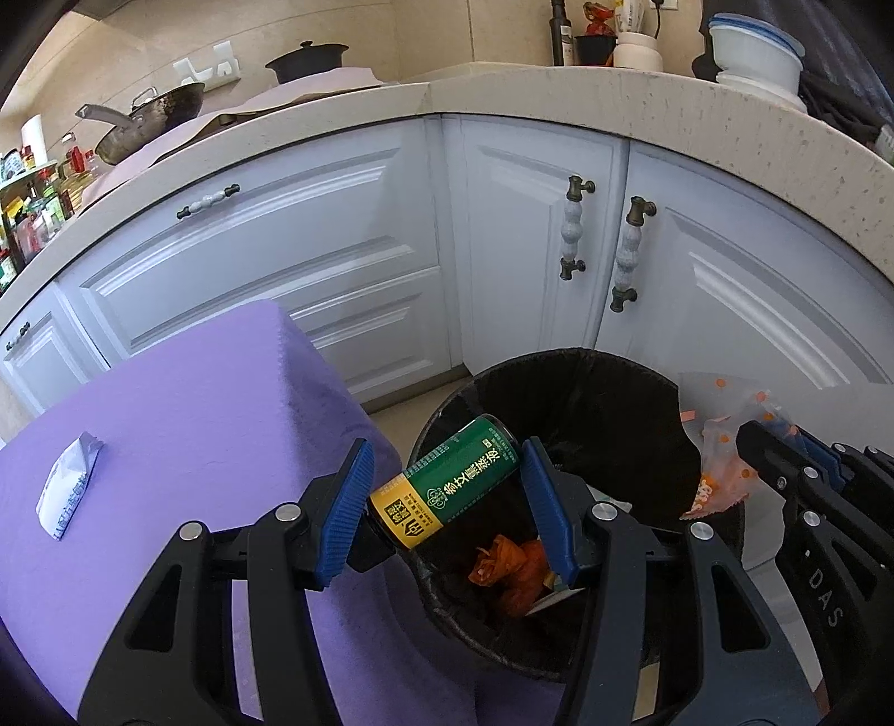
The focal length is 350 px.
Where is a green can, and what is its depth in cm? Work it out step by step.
Pixel: (456, 481)
Endpoints: (426, 454), (466, 510)
Span in pixels = sqrt((466 - 426)^2 + (510 - 454)^2) = 69 px
Real span: about 2.2 cm
Distance = focal length * real span / span in pixels = 350 * 2.2 / 69 = 11.2 cm
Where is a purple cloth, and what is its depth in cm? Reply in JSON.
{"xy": [185, 402], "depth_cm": 19.6}
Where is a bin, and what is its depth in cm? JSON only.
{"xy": [447, 402], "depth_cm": 26.6}
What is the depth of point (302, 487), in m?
0.152
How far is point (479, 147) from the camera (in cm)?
44.7
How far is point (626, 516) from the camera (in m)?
0.072
